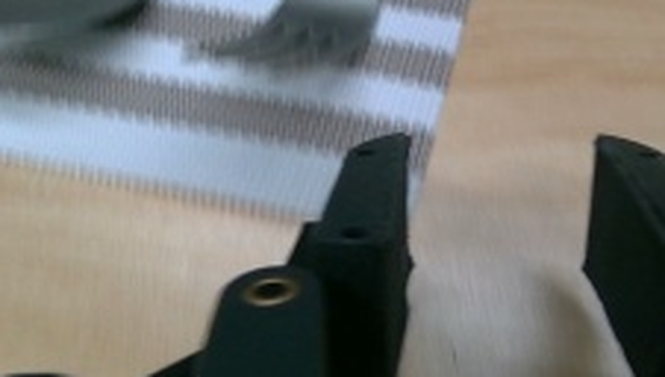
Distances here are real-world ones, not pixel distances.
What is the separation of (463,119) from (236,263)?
5.5 centimetres

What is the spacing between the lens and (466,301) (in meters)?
0.12

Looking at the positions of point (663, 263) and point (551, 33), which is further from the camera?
point (551, 33)

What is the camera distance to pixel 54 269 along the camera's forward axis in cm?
12.9

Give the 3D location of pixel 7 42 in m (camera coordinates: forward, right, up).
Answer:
(0.160, -0.074, 0.034)

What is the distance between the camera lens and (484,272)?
118 millimetres

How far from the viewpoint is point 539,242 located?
0.12m

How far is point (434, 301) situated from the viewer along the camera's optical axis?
11.7 cm

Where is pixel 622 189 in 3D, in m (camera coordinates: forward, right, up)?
(0.079, 0.038, 0.000)

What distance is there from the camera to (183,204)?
132 millimetres

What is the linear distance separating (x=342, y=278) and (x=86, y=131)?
9.0 centimetres

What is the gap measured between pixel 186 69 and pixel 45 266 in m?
0.05

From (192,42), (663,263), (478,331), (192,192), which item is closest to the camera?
(663,263)

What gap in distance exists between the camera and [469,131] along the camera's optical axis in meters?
0.13

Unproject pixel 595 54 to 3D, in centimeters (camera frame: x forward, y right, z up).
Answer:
(14.2, 6.2, 3.2)

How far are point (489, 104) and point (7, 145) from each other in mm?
101

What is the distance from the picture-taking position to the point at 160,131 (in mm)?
142

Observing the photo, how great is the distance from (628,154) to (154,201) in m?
0.09

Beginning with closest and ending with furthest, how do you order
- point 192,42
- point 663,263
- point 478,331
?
point 663,263
point 478,331
point 192,42

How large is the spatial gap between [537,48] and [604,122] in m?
0.03

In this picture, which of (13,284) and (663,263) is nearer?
(663,263)

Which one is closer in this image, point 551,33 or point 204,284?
point 204,284

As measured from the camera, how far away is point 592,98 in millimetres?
136
